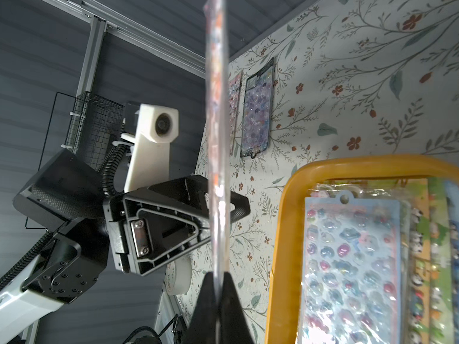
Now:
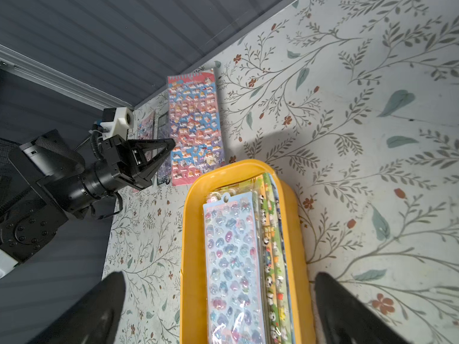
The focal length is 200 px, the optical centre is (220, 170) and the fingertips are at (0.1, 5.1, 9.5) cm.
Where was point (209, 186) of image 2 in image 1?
[316, 177]
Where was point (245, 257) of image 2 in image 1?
[371, 289]
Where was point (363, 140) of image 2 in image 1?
out of view
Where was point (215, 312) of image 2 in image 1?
[309, 330]
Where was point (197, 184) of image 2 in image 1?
[300, 175]
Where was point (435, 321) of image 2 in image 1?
out of view
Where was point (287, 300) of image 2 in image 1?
out of view
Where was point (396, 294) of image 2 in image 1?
out of view
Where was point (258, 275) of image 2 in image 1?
[396, 325]
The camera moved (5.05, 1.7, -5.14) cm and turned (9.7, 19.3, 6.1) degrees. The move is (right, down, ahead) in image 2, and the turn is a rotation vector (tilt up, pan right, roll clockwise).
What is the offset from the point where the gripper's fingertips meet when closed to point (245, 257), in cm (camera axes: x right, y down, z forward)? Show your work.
Same point in image 1: (371, 289)
Lens distortion: small
With the camera's turn undone = (371, 289) rotated by (-9.7, -19.3, -6.1) degrees = (305, 299)
Disparity in x = 305 - 245 = 60 px
Pixels from centre = 305 - 220 = 85 px
Depth = (focal length * move right - pixels from centre * move ahead) / disparity = (200 * 5.05 - 85 * (-5.14)) / 60 = (1010 - (-436.9)) / 60 = 1446.9 / 60 = 24.1 cm
Right of the camera: about 3.0 cm
Down from the camera: about 9.9 cm
From the fingertips = (right, down, depth) - fingertips = (3.0, 9.9, 24.1) - (0.1, 5.1, 9.5) = (2.9, 4.8, 14.6) cm
Would closing now pinch that exact spot? no
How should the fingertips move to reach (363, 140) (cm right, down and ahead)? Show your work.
Same point in image 1: out of view, so can't triangulate
Depth: about 21.7 cm
Right of the camera: about 15.6 cm
Down from the camera: about -3.0 cm
From the fingertips = (right, down, depth) - fingertips = (15.6, -3.0, 21.7) - (0.1, 5.1, 9.5) = (15.5, -8.1, 12.2) cm
Would closing now pinch that exact spot? no
